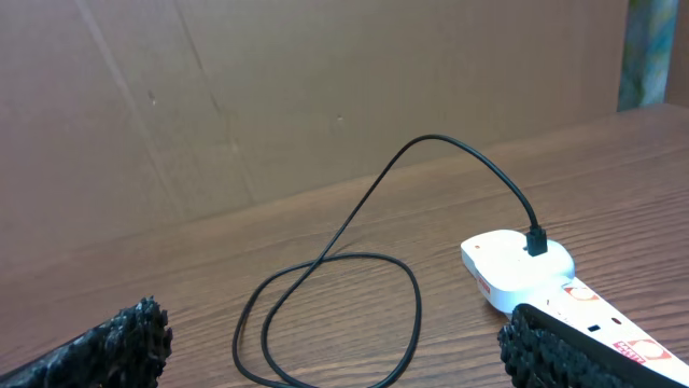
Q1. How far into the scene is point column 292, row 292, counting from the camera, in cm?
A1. 40.3

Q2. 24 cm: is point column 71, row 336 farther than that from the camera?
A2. Yep.

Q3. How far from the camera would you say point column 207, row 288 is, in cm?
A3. 45.5

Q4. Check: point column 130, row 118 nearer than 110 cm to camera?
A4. Yep.

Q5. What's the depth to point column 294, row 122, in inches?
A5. 23.3

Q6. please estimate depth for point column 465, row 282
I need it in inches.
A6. 13.6

